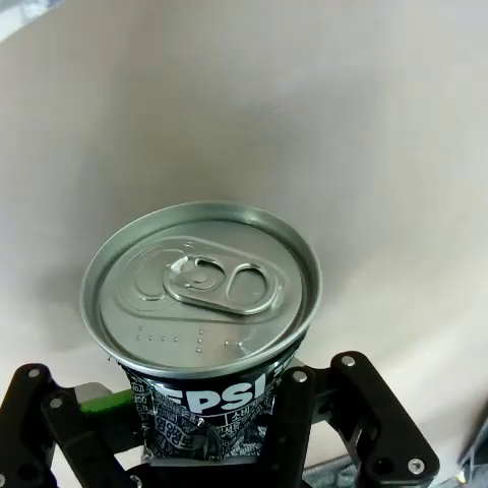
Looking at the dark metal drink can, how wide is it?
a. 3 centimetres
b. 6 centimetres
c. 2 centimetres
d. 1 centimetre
b.

